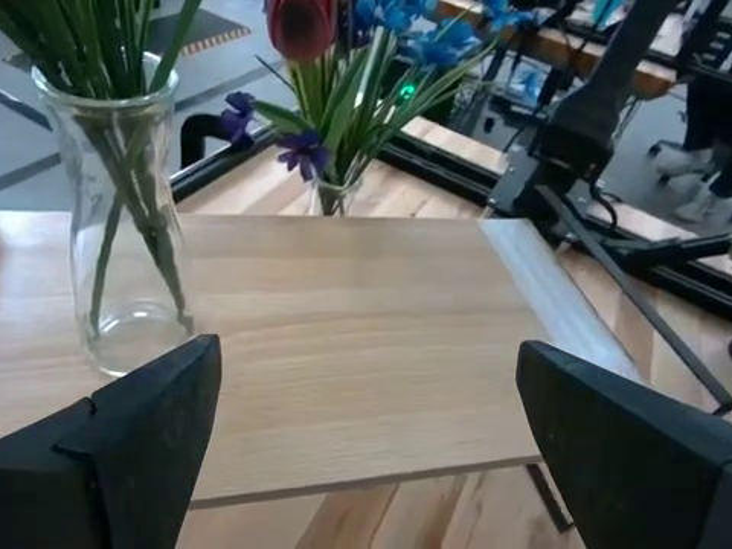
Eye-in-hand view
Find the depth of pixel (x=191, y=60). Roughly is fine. 277 cm.
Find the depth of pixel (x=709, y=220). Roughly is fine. 249 cm.
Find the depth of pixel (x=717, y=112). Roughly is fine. 250 cm.
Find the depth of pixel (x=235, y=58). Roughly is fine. 291 cm.
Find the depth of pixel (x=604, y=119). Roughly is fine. 60 cm.
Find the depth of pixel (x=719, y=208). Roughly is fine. 260 cm.
